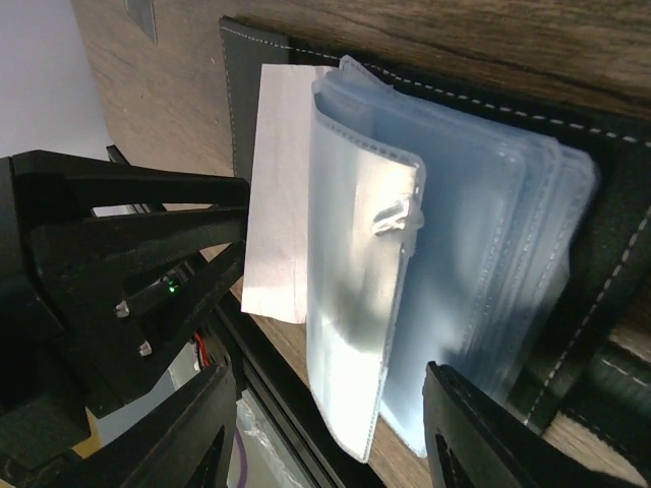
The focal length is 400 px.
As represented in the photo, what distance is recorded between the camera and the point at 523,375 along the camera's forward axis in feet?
0.288

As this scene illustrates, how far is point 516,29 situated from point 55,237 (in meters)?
0.115

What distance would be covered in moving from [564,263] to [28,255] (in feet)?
0.395

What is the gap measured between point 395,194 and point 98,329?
0.091 metres

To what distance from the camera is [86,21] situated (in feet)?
1.217

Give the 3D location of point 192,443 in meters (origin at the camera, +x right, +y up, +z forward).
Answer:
(-0.024, -0.036, 0.072)

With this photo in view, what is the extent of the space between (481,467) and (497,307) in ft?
0.097

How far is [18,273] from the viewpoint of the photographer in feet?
0.300

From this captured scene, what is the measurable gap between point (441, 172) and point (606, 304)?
0.038 meters

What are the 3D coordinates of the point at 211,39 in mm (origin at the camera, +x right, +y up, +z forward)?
(-49, 90, 173)

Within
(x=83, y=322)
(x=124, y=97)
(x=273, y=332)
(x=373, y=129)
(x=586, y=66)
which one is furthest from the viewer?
(x=124, y=97)

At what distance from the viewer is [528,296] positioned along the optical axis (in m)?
0.076

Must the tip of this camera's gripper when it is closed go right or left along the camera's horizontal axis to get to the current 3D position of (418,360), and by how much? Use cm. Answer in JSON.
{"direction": "right", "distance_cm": 2.3}

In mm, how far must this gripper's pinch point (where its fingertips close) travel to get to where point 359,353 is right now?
14

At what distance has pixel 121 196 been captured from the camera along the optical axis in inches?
5.52

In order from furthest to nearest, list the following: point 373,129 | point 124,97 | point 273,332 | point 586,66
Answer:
point 124,97 > point 273,332 > point 373,129 > point 586,66

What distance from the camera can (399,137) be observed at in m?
0.081

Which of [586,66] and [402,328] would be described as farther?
[402,328]

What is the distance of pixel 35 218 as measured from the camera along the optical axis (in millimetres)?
127

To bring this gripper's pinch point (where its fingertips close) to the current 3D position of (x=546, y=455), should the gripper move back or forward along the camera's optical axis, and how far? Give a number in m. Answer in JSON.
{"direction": "back", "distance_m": 0.039}

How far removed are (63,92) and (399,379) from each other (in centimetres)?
55.7

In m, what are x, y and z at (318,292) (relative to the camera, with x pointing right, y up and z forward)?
(-0.001, -0.014, 0.113)

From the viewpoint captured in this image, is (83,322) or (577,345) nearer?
(577,345)

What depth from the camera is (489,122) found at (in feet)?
0.229

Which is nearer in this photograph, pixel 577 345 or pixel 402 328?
pixel 577 345

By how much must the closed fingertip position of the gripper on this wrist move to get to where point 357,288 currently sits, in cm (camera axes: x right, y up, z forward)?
(0.7, 2.4, 0.2)

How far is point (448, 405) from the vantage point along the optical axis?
8.0 centimetres
